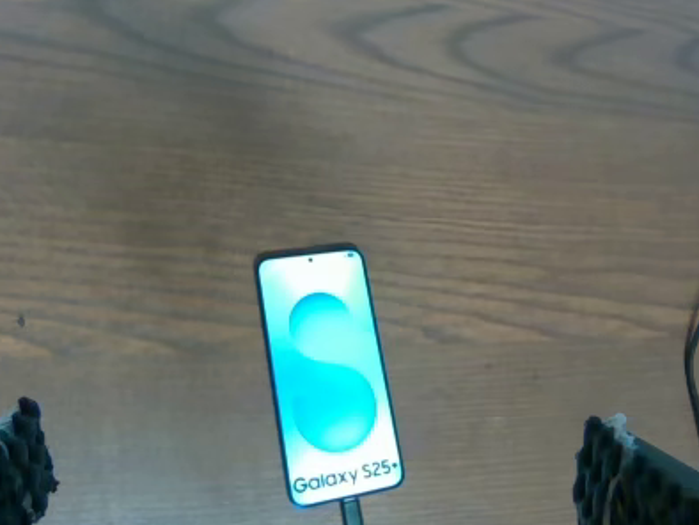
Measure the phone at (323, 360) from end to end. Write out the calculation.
True size ≈ 15.8 cm
Edge pixels: (304, 249), (348, 495)
Size in the image = √((348 - 304)² + (495 - 249)²) = 250 px
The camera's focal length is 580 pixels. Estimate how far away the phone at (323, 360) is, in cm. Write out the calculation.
Distance from the camera = focal length × true size / size in the image = 580 × 15.8 / 250 = 36.7 cm
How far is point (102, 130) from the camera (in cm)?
38.8
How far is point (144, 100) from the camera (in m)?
0.401
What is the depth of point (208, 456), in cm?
34.7
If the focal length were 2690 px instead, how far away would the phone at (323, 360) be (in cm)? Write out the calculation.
Distance from the camera = focal length × true size / size in the image = 2690 × 15.8 / 250 = 170.0 cm
